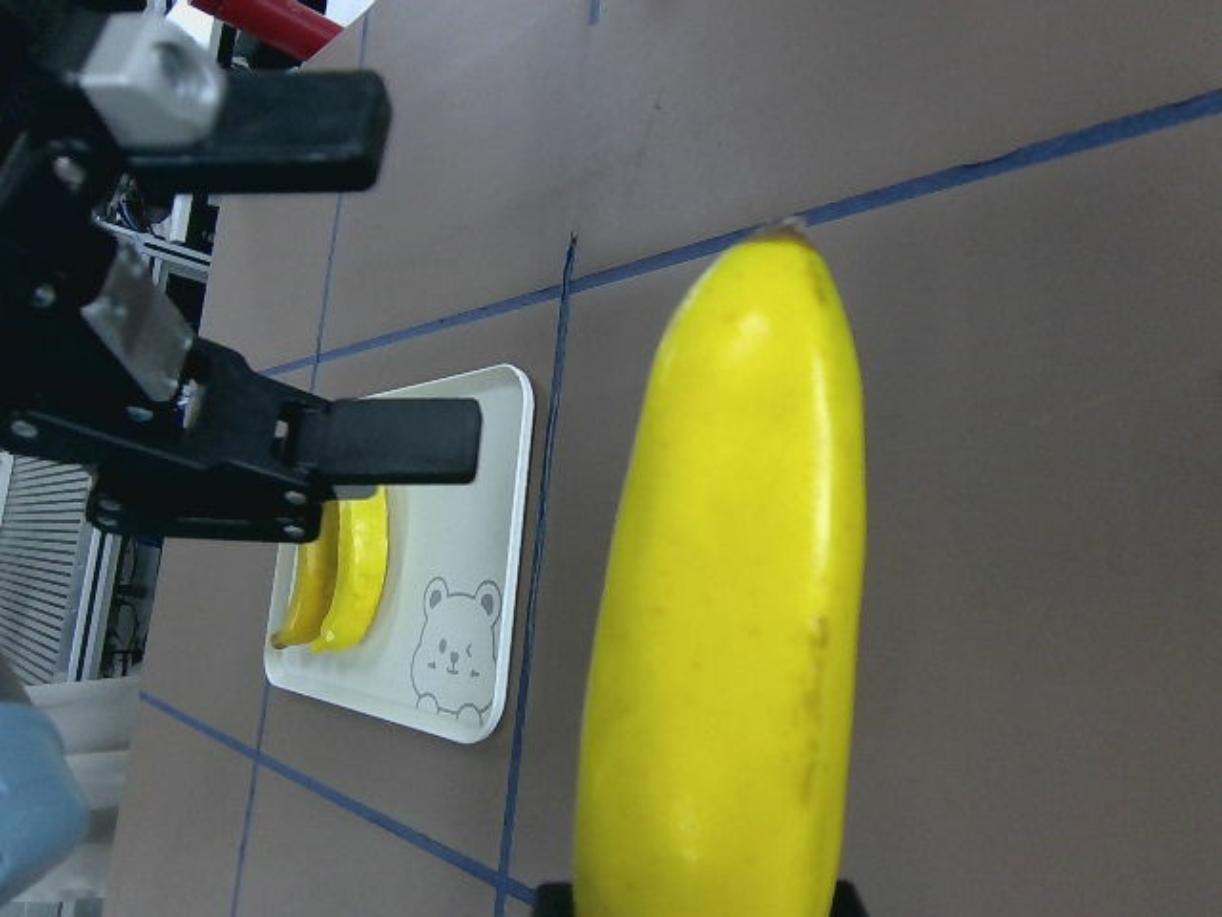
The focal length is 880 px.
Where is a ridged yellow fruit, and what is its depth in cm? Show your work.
Pixel: (718, 696)
Endpoints: (610, 565), (859, 584)
Apparent size = √((859 - 610)² + (584 - 565)²) = 250 px
Physical size ≈ 3.8 cm
Depth = focal length · physical size / apparent size = 880 · 3.8 / 250 = 13.4 cm
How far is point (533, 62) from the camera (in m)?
0.707
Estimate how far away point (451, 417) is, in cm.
32.1
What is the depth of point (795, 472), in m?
0.129
